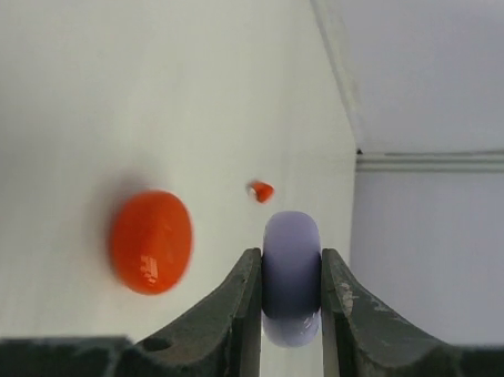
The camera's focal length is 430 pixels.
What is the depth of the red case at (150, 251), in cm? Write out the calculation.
Real size: about 4.6 cm
Edges: (150, 191), (150, 294)
Size in the image = 294 - 191 = 103 px
Distance = focal length * real size / size in the image = 430 * 4.6 / 103 = 19.2 cm
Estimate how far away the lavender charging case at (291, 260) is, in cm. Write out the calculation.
Real size: about 4.6 cm
Edges: (291, 211), (291, 347)
Size in the image = 347 - 211 = 136 px
Distance = focal length * real size / size in the image = 430 * 4.6 / 136 = 14.5 cm
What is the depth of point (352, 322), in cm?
8.7
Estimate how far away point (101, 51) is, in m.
0.180
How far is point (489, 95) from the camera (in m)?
0.681
